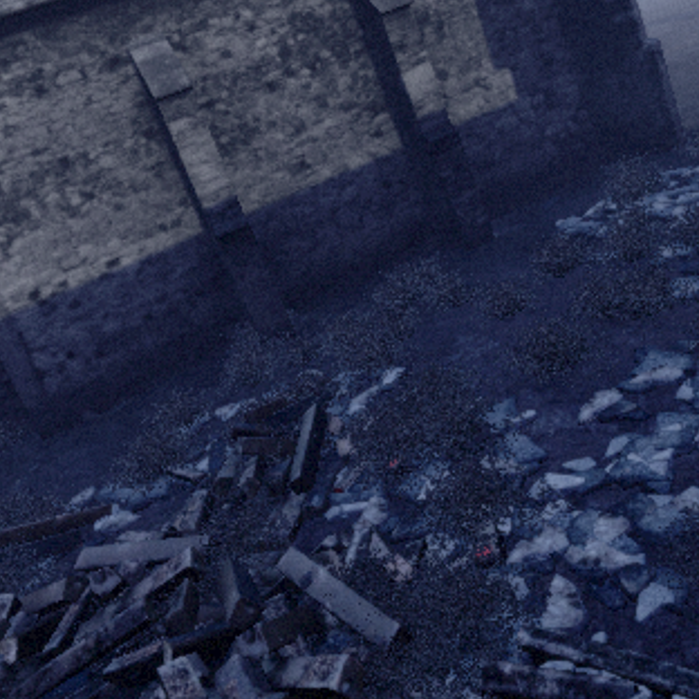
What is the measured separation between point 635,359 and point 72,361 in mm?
9628

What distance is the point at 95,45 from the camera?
1191 centimetres

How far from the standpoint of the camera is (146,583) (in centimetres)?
680

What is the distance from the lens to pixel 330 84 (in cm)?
1330

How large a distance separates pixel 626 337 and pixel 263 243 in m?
7.45

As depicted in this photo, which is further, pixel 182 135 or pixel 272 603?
pixel 182 135

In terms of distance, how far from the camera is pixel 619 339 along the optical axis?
837 cm

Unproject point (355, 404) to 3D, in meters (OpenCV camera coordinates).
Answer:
(0.09, 0.62, 9.40)

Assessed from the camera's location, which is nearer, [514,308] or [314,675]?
[314,675]

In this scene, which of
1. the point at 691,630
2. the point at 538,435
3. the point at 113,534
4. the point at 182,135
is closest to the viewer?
the point at 691,630

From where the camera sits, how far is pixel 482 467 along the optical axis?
21.9 feet

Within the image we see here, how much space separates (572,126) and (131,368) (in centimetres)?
1046

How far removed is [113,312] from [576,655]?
34.1ft

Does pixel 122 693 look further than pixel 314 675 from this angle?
Yes

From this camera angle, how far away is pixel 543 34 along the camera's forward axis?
1440 centimetres

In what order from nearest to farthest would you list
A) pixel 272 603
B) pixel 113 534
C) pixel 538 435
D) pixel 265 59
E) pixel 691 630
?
1. pixel 691 630
2. pixel 272 603
3. pixel 538 435
4. pixel 113 534
5. pixel 265 59

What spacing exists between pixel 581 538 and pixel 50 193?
1043cm

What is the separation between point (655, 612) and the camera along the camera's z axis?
4990 millimetres

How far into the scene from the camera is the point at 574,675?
4.69 metres

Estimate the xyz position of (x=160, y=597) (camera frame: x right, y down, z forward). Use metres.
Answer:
(-1.56, 1.97, 6.46)

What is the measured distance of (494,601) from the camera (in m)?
5.41

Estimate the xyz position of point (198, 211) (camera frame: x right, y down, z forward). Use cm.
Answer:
(-280, -262, 1316)

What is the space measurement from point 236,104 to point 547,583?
33.6 ft
